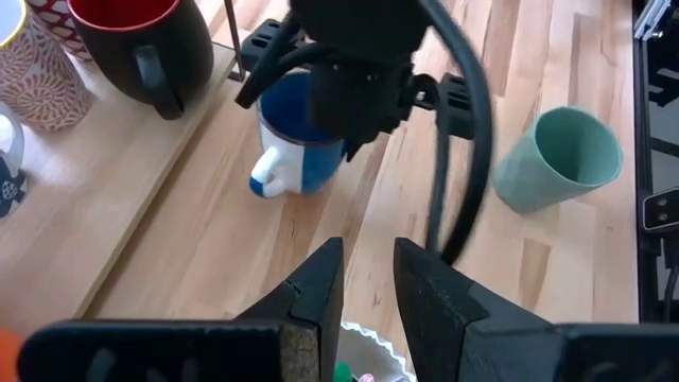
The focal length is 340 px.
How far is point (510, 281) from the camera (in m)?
0.37
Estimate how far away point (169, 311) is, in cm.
32.8
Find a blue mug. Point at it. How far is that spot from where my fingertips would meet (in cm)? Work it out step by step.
Where the fingertips would meet: pixel (373, 254), depth ≈ 11.0 cm
Blue mug: pixel (300, 159), depth ≈ 28.8 cm
Ahead = object depth - fingertip depth = 28.8 - 11.0 = 17.8 cm
Right of the fingertips ≈ -4.5 cm
Down from the fingertips ≈ -4.8 cm
Total distance = √(ahead² + right² + down²) = √(17.8² + (-4.5)² + (-4.8)²) = 19.0 cm
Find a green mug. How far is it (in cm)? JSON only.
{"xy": [562, 162], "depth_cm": 38.4}
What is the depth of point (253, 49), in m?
0.24
